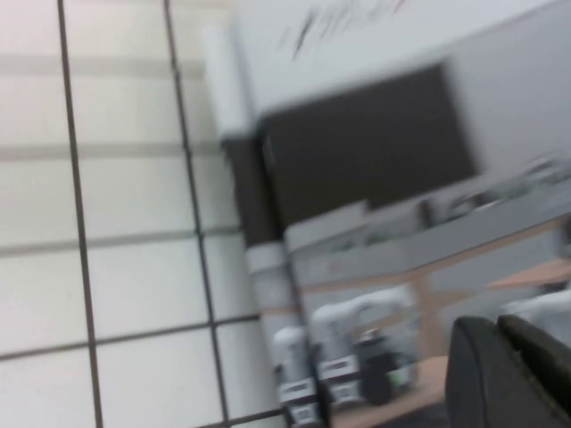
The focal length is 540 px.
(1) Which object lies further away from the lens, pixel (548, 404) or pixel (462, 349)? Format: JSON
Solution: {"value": "pixel (462, 349)"}
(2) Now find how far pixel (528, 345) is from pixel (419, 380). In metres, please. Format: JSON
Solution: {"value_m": 0.175}
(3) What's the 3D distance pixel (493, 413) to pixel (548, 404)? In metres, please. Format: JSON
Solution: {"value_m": 0.009}
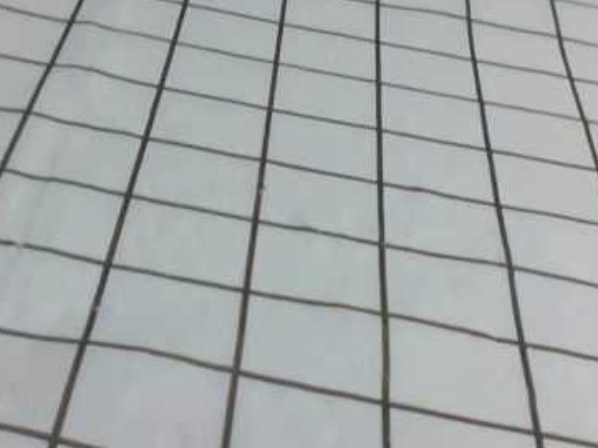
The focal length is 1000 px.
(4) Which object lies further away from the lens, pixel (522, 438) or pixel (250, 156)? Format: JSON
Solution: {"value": "pixel (250, 156)"}
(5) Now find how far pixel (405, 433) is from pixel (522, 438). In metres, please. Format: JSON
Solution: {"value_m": 0.040}
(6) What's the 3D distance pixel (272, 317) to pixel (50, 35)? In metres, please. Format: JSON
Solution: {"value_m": 0.186}
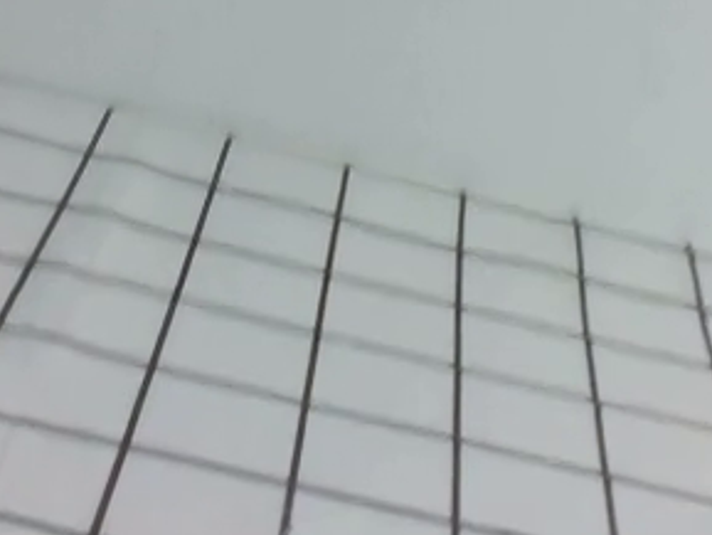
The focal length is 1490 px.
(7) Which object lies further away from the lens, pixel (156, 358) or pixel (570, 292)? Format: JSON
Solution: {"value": "pixel (570, 292)"}
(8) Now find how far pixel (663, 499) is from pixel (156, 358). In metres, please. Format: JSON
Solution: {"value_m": 0.165}
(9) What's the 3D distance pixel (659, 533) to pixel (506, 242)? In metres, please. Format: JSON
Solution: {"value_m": 0.160}
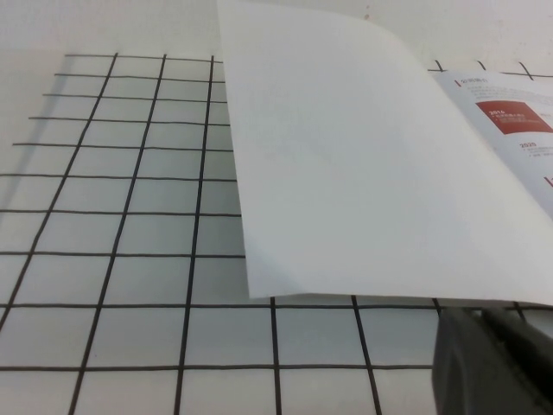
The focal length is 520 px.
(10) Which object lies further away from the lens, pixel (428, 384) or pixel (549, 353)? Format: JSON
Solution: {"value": "pixel (428, 384)"}
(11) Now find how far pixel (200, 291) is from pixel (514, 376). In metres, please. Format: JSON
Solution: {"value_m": 0.254}
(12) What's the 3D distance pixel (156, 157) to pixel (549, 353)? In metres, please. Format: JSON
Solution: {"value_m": 0.377}
